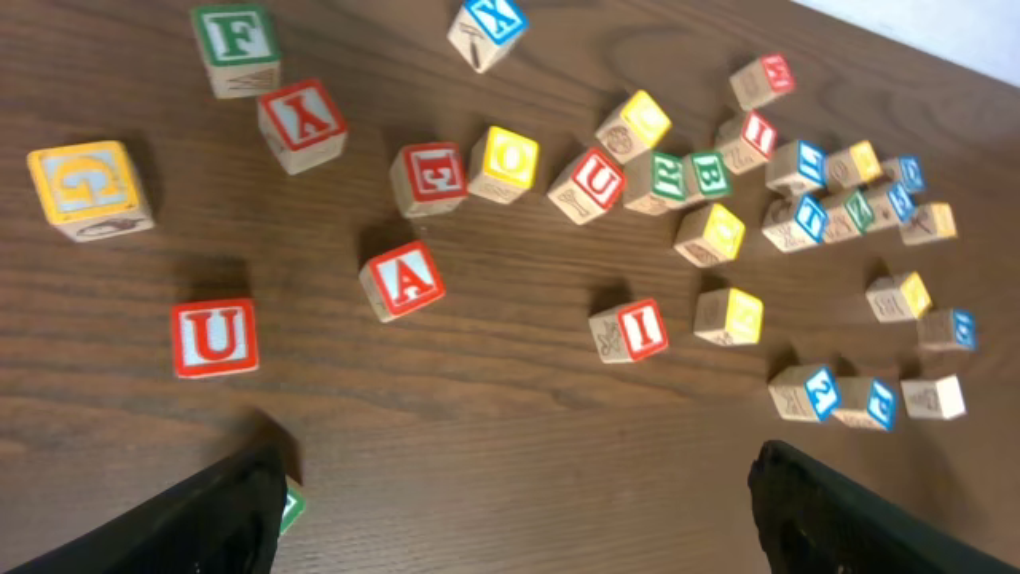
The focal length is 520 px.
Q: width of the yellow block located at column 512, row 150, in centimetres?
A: Around 3.0 centimetres across.
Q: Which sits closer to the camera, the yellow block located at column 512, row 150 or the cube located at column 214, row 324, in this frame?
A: The cube is nearer.
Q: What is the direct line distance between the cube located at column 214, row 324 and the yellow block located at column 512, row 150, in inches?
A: Best guess: 6.6 inches.
